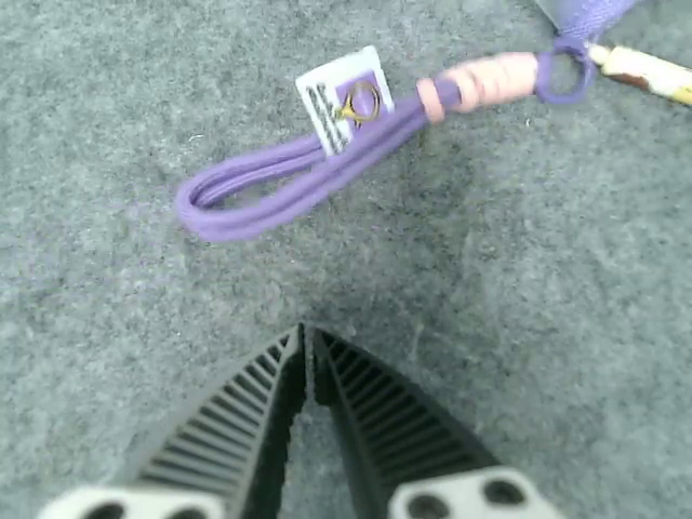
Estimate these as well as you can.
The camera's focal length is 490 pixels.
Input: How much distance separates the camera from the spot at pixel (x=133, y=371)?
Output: Approximately 15.3 cm.
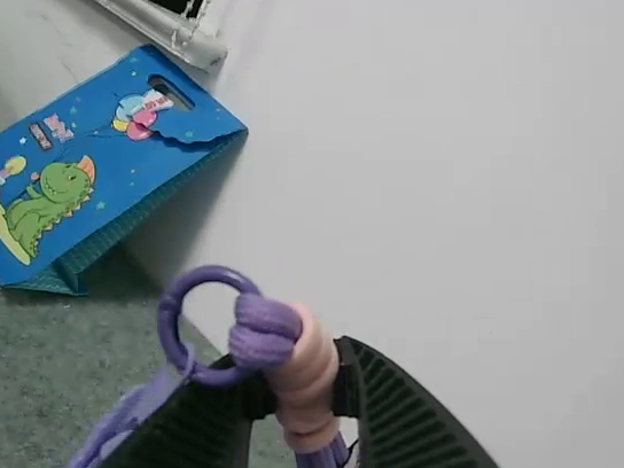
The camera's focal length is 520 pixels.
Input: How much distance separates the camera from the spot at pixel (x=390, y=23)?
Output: Approximately 46.0 cm.
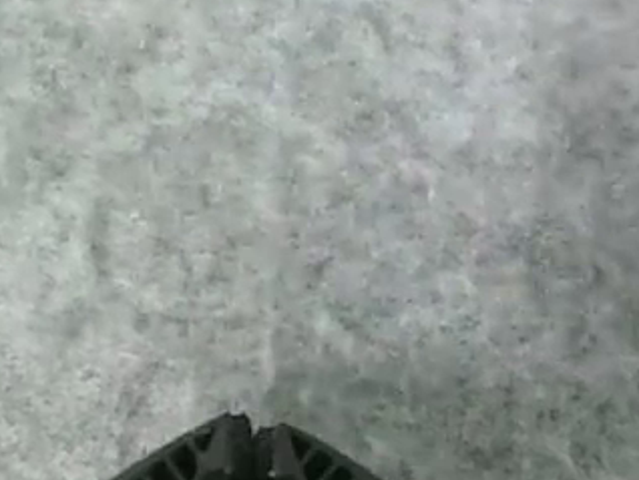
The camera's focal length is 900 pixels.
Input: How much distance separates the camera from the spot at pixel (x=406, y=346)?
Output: Approximately 13.3 cm.
